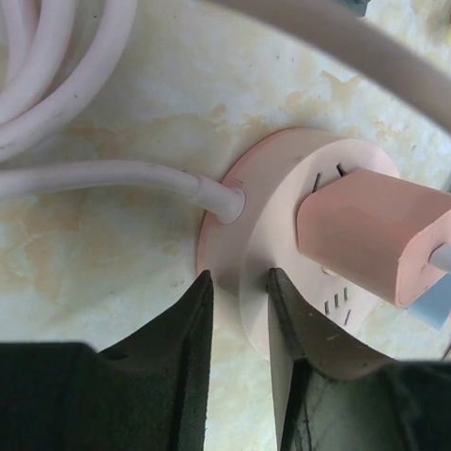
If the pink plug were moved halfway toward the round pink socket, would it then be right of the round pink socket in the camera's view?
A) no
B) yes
B
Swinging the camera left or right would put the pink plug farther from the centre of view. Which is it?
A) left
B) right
A
